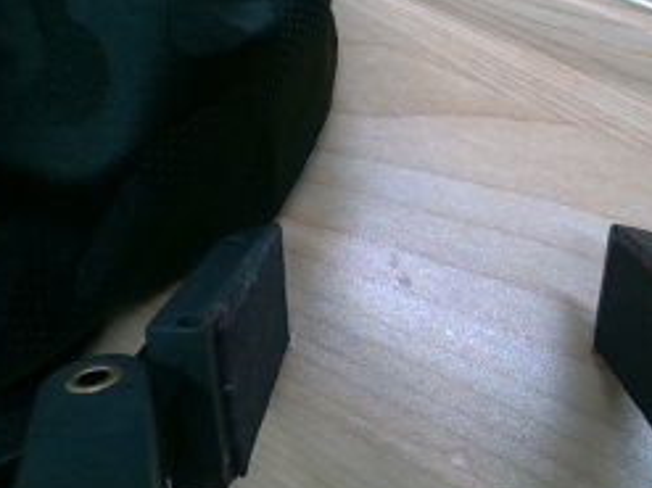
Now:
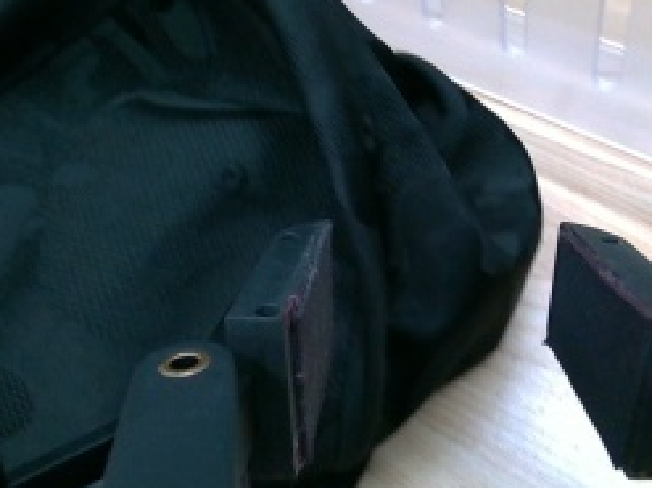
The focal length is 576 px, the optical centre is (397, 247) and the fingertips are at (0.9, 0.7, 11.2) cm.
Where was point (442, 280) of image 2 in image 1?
[116, 78]
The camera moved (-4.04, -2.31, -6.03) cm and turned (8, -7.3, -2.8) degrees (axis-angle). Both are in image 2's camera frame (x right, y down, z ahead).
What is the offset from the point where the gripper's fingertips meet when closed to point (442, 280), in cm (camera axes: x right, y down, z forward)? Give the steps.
In image 1: (116, 78)
Lens distortion: small
Without the rotation = (116, 78) rotated by (-8, 7.3, 2.8) degrees = (215, 158)
Parallax in x = 215 − 442 = -227 px
Pixels from centre = 215 − 397 = -182 px
Depth = (focal length × move right − pixels from centre × move ahead) / parallax = (576 × (-4.04) − (-182) × (-6.03)) / (-227) = (-2327.04 − 1097.46) / (-227) = -3424.5 / (-227) = 15.1 cm
Right of the camera = (x − centre x) × depth / focal length = (442 − 397) × 15.1 / 576 = 1.2 cm
Down from the camera = (y − centre y) × depth / focal length = (280 − 247) × 15.1 / 576 = 0.9 cm
From the fingertips = (right, down, depth) − fingertips = (1.2, 0.9, 15.1) − (0.9, 0.7, 11.2) = (0.3, 0.2, 3.9) cm
Between the fingers? no
